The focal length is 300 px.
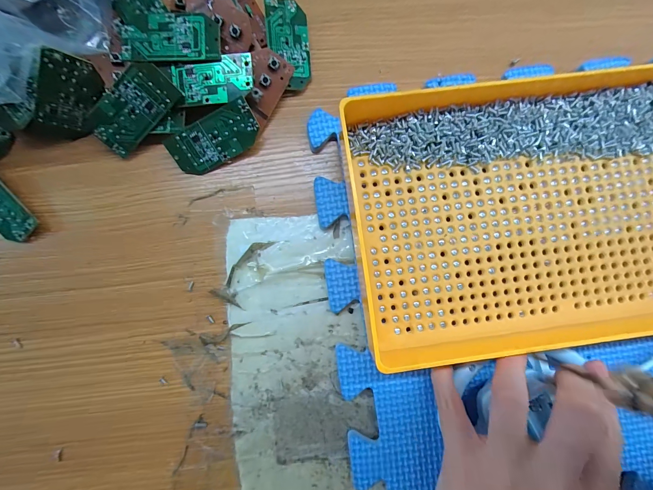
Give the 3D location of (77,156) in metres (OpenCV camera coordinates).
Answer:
(-0.170, -0.060, 0.207)

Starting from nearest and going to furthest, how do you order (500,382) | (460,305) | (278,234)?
(500,382) < (460,305) < (278,234)

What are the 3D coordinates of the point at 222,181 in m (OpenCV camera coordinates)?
(-0.072, -0.044, 0.209)

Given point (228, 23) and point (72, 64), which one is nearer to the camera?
point (72, 64)

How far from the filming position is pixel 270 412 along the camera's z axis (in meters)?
0.197

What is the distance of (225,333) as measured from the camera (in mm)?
199

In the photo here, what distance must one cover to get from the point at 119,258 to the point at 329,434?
7.15 inches

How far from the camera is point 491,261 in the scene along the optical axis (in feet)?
0.617

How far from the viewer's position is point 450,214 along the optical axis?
0.190 metres

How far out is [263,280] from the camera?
202 mm

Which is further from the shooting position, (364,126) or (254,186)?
(254,186)

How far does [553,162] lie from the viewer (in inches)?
7.65

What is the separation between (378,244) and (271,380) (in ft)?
0.367

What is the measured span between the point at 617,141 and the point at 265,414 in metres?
0.282

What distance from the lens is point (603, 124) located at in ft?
0.618

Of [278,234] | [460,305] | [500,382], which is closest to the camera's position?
[500,382]

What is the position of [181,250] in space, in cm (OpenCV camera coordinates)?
(-9.8, 0.4, 20.4)

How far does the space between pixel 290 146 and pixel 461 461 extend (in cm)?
21.0

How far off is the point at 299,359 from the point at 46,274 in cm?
17.7

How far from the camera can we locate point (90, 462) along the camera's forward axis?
7.76 inches

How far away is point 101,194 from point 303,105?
0.151 m

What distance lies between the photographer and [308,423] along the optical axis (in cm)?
19.7

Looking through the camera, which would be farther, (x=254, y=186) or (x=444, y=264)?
(x=254, y=186)
